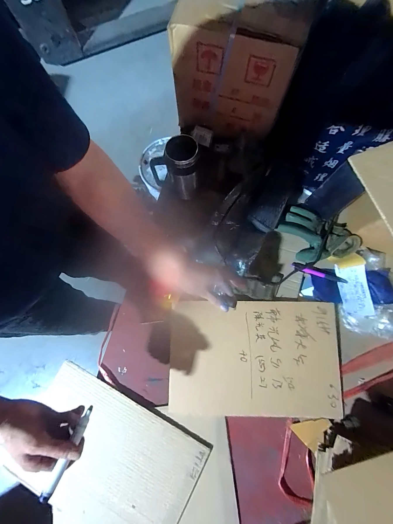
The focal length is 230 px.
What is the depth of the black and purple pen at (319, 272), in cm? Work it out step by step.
Edge pixels: (291, 265), (347, 282)
Actual span across the view: about 14.2 cm
Apparent span = sqrt((347 - 291)^2 + (282 - 265)^2) = 59 px
Distance = focal length * actual span / apparent span = 230 * 14.2 / 59 = 55.4 cm
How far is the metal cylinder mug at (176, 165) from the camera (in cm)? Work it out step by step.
Edge pixels: (184, 134), (184, 200)
Actual span across the view: about 16.2 cm
Apparent span = 200 - 134 = 66 px
Distance = focal length * actual span / apparent span = 230 * 16.2 / 66 = 56.5 cm
